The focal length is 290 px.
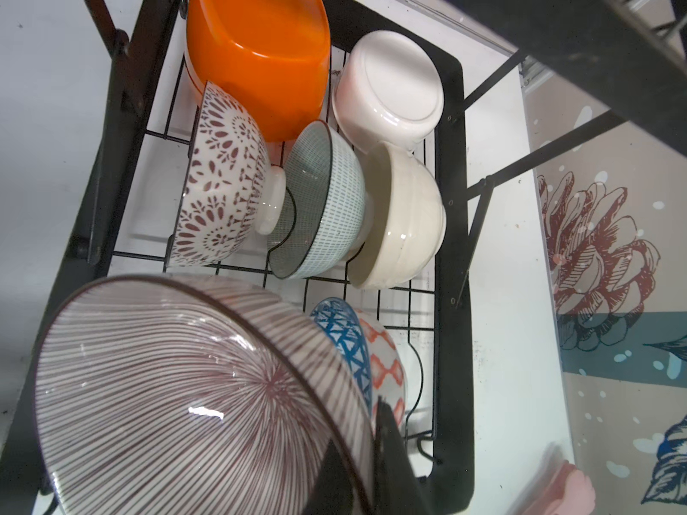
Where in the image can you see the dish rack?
[450, 223]

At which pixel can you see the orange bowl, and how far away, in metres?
[263, 58], 0.194 metres

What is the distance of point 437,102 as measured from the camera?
0.902ft

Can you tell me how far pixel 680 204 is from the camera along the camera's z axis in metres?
0.323

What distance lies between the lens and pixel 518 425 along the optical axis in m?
0.340

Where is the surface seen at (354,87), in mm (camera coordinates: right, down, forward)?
(11, -135, 244)

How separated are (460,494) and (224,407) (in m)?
0.226

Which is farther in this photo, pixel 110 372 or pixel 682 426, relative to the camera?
pixel 682 426

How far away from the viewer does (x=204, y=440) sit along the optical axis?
0.128 m

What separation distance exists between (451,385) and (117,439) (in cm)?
23.5

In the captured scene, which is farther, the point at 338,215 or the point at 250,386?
the point at 338,215

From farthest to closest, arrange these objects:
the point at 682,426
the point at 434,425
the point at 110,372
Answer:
the point at 682,426 → the point at 434,425 → the point at 110,372

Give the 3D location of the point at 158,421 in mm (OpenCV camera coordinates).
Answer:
(-73, 61, 123)

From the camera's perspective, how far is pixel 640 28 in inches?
2.45

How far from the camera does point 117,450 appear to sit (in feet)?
0.380

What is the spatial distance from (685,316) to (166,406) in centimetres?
51.9

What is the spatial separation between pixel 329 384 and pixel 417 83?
282 millimetres

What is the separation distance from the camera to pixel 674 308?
12.80 inches

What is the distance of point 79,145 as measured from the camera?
9.28 inches
